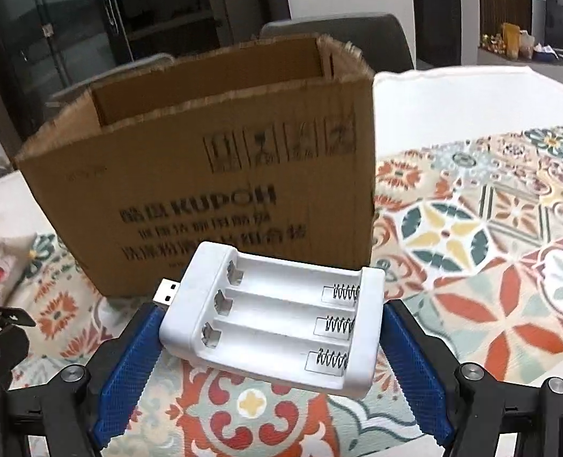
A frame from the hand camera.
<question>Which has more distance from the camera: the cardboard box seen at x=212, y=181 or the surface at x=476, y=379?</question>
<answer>the cardboard box seen at x=212, y=181</answer>
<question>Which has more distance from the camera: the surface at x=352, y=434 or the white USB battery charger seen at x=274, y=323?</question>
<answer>the surface at x=352, y=434</answer>
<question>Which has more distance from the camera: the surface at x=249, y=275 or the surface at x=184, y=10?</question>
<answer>the surface at x=184, y=10</answer>
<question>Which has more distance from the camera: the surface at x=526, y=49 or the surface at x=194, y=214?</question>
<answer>the surface at x=526, y=49</answer>
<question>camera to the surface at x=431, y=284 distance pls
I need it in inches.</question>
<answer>~9.1 in</answer>
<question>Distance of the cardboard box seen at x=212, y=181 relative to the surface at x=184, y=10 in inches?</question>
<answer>~132.9 in</answer>
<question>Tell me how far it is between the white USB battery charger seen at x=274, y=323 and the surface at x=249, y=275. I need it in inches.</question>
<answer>~0.9 in</answer>
